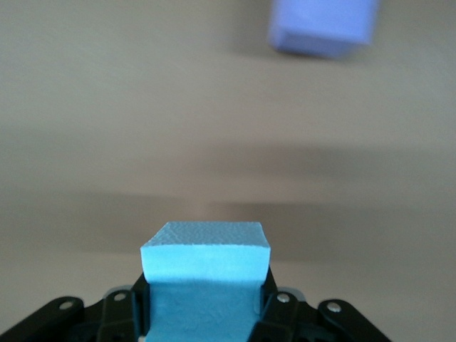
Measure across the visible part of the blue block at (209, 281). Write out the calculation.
Physical span ~ 5.3 cm
Edge pixels: (147, 281), (263, 281)
Apparent span = 263 - 147 = 116 px
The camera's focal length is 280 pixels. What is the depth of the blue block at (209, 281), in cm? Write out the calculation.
Distance from the camera = focal length * physical span / apparent span = 280 * 5.3 / 116 = 12.8 cm
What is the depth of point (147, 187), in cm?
27.3
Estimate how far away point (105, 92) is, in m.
0.253
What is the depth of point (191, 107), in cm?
25.7
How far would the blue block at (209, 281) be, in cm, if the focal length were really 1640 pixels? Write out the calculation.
Distance from the camera = focal length * physical span / apparent span = 1640 * 5.3 / 116 = 74.9 cm
